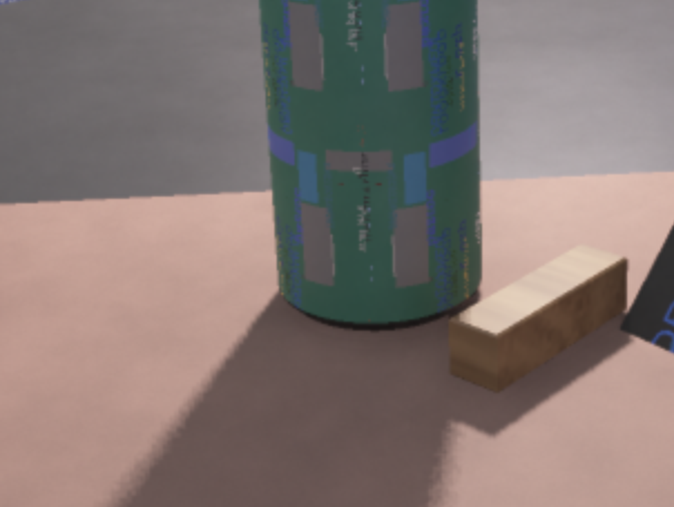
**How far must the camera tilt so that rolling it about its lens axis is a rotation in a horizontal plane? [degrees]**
65°

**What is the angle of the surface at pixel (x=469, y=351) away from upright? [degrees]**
0°

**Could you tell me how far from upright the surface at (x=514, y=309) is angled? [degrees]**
88°

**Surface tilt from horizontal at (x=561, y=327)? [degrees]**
90°

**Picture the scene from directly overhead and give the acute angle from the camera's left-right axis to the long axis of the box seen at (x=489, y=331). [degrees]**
46°

